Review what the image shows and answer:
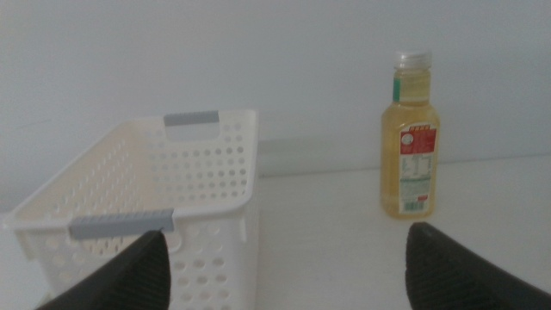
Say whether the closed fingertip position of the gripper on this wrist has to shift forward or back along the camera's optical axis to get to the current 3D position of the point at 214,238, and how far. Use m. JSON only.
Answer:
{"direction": "forward", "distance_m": 0.166}

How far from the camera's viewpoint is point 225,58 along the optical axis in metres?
0.57

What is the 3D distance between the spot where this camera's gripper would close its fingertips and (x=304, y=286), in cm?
30.2

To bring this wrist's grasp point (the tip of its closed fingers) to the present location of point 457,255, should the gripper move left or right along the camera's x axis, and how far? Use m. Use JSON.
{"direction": "right", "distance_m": 0.040}

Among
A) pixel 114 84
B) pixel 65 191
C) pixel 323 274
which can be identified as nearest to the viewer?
pixel 65 191

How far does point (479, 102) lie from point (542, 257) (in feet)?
0.90

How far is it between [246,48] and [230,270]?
1.166 ft

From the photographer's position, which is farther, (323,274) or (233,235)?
(323,274)

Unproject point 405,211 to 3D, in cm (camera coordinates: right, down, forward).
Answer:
(16.2, 7.0, 48.6)

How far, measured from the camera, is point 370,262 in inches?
16.94

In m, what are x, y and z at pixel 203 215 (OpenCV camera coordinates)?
(-0.050, 0.042, 0.272)

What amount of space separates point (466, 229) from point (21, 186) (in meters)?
0.67

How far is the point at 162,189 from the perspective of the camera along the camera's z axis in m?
0.55

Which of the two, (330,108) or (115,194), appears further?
(330,108)

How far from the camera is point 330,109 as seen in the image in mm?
613

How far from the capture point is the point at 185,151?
0.53 meters

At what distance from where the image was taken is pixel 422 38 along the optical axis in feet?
1.88

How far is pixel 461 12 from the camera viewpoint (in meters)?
0.56

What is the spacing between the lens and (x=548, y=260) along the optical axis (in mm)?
413

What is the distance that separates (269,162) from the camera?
2.113 ft

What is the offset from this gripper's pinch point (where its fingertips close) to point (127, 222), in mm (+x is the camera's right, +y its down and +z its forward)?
(-107, 16, 154)

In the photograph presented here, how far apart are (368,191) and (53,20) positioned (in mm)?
504

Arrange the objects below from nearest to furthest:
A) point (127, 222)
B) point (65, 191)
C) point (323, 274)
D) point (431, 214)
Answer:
point (127, 222) → point (65, 191) → point (323, 274) → point (431, 214)

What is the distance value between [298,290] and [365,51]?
1.179 ft

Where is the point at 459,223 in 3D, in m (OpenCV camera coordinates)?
(0.230, 0.085, 0.490)

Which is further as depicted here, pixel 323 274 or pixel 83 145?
pixel 83 145

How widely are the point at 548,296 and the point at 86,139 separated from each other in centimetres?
64.2
